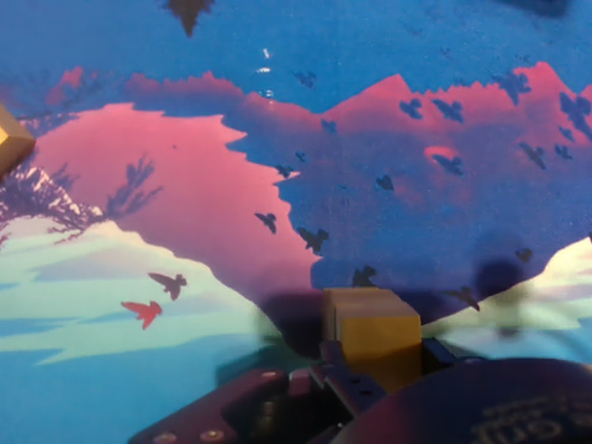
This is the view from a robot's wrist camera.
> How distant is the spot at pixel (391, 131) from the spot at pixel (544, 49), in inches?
3.5 in
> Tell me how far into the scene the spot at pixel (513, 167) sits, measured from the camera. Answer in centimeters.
29.4 cm
